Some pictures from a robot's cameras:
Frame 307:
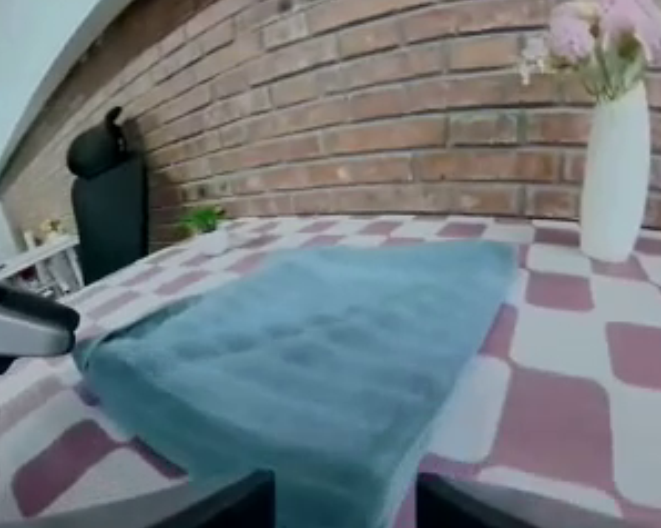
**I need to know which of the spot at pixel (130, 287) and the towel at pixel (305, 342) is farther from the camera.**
spot at pixel (130, 287)

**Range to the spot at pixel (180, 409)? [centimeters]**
19.9

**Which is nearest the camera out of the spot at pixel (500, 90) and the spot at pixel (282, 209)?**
spot at pixel (500, 90)

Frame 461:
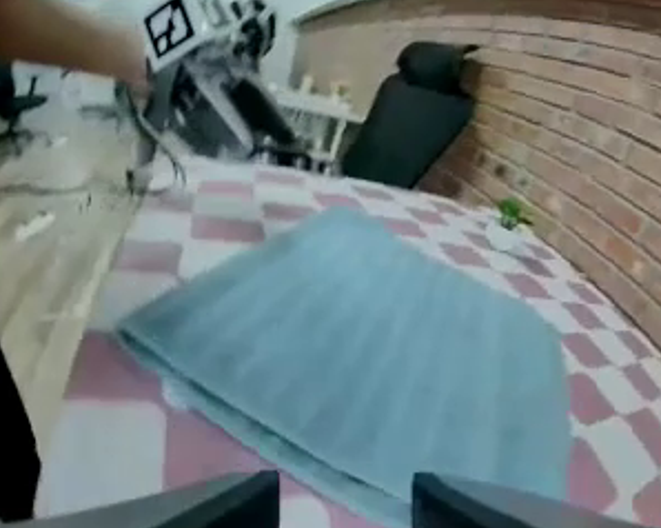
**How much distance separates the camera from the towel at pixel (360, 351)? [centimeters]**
27.0

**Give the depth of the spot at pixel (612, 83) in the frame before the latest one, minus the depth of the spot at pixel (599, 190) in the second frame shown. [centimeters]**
-33.4

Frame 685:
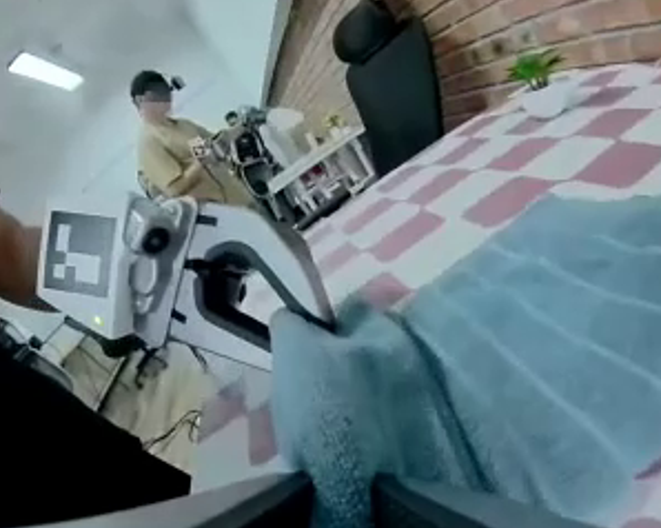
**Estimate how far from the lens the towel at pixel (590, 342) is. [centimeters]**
12.9

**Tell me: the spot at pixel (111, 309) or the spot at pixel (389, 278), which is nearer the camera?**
spot at pixel (111, 309)

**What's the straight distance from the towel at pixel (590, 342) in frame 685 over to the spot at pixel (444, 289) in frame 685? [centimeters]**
11.3

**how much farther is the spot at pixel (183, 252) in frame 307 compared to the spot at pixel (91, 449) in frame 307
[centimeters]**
48.4

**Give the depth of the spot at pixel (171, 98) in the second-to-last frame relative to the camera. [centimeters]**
31.4

